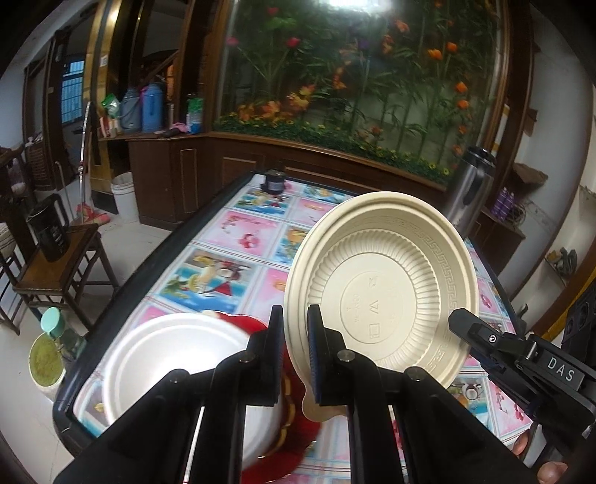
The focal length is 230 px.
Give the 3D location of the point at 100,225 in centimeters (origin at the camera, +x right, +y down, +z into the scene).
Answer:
(-165.7, -22.8, 142.4)

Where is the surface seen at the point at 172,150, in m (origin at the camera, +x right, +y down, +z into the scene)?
(-0.762, -0.632, 1.180)

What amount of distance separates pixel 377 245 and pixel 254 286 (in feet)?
0.77

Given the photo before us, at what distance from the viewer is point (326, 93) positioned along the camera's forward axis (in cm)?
105.8

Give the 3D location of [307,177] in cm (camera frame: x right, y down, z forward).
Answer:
(7.5, -45.1, 132.1)

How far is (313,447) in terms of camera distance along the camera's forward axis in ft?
0.58

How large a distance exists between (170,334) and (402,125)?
1465mm

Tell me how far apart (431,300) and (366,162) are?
4.029 feet

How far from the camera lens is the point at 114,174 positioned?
1422mm

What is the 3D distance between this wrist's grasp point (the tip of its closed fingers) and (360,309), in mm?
50

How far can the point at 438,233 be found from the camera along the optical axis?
0.465 ft

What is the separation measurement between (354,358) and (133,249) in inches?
66.96

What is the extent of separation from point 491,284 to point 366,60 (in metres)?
1.24

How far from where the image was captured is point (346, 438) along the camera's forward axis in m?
0.19

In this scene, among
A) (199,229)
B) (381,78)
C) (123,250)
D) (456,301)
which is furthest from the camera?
(123,250)

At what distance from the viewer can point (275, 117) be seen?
1176 mm

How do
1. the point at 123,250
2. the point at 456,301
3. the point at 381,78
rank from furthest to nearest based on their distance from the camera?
1. the point at 123,250
2. the point at 381,78
3. the point at 456,301

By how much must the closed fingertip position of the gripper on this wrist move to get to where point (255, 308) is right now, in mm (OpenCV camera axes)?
(-57, 45, 188)

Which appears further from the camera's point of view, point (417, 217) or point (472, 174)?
point (472, 174)

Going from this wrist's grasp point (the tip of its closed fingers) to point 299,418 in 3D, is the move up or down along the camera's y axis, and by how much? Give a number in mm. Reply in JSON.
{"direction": "down", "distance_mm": 135}

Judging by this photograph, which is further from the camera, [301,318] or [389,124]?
[389,124]

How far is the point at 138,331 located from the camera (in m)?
0.15

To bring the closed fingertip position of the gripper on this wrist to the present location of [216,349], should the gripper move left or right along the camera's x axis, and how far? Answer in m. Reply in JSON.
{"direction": "left", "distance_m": 0.067}

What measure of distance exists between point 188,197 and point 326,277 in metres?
1.56

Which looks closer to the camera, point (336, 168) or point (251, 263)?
point (251, 263)

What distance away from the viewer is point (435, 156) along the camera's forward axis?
1.18 meters

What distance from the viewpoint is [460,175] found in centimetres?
46.4
